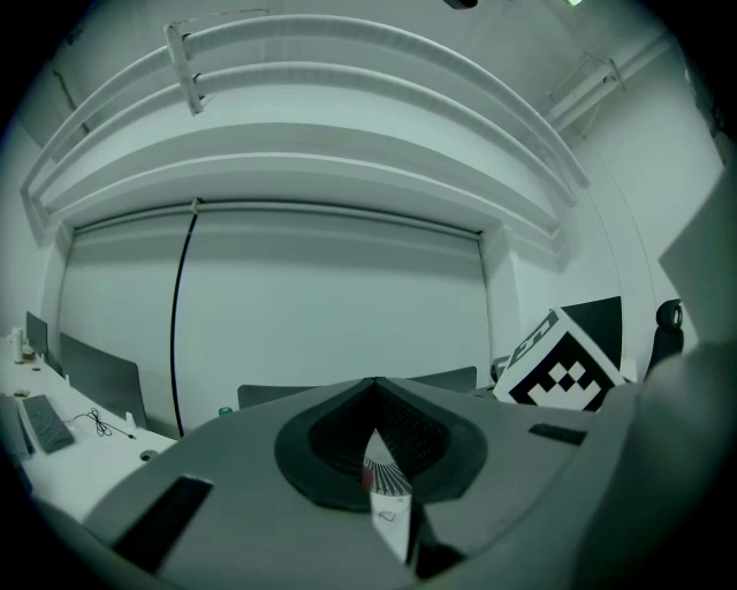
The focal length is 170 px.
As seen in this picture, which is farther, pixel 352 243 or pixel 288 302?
pixel 352 243

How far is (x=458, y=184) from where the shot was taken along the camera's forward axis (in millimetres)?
888

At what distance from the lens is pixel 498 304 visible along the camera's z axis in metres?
0.948

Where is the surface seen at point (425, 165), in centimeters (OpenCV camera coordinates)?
(30.4, -70.6, 81.0)

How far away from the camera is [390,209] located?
0.908m

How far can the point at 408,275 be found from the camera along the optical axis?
0.894 meters

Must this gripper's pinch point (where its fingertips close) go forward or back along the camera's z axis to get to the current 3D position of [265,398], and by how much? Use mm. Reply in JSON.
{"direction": "forward", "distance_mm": 276}

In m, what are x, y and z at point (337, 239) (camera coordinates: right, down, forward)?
(-0.161, -0.268, 0.834)

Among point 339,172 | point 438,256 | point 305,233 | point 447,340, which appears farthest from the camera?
point 438,256

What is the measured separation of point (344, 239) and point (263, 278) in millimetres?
431

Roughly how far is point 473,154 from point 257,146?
4.031 ft

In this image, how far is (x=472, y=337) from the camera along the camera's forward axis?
93.3 centimetres

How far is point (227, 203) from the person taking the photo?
0.687 m

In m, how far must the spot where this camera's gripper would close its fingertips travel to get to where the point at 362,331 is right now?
0.679

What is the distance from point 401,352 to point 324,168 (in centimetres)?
91.4

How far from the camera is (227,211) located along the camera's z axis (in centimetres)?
71.0

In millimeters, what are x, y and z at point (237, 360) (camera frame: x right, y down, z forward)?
(-568, 288, 613)

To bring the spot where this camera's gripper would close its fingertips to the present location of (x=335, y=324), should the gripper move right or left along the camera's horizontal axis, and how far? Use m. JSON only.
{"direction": "left", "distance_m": 0.161}

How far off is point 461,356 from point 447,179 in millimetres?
1034

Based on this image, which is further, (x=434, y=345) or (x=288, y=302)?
(x=434, y=345)

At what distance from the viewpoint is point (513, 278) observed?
2.819 feet

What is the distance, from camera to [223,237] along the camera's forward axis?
68.5cm

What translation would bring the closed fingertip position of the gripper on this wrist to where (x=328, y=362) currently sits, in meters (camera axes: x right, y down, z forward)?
(-0.188, 0.248, 0.603)

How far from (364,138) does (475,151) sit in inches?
29.41

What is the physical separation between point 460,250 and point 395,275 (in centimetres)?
51.2

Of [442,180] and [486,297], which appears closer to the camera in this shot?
[442,180]

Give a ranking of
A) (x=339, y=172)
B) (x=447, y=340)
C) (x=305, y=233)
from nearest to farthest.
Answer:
(x=339, y=172), (x=305, y=233), (x=447, y=340)
